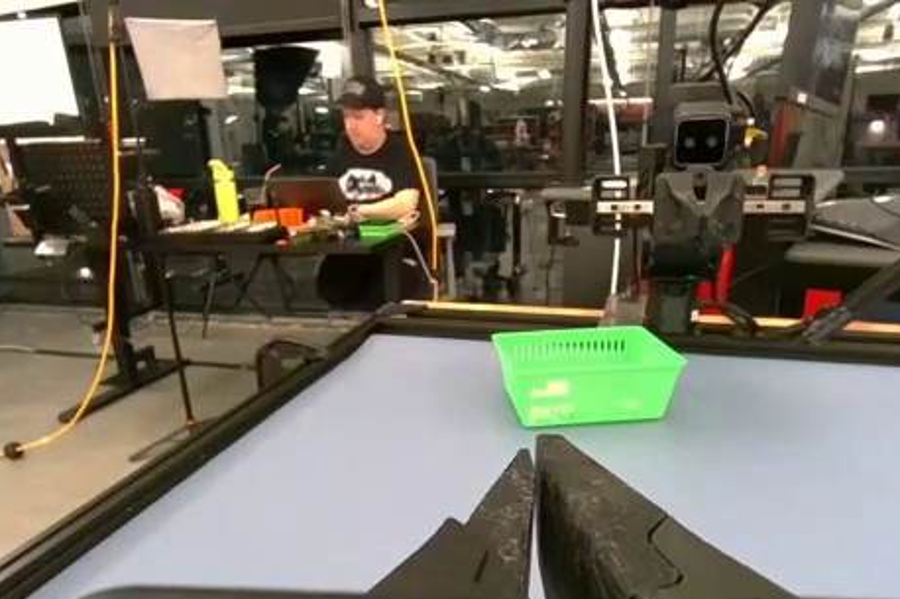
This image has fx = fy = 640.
From the viewpoint of this photo, the green tray near (582, 374) is 528 millimetres away.
From the image, the width of the green tray near (582, 374) is estimated at 148 millimetres.
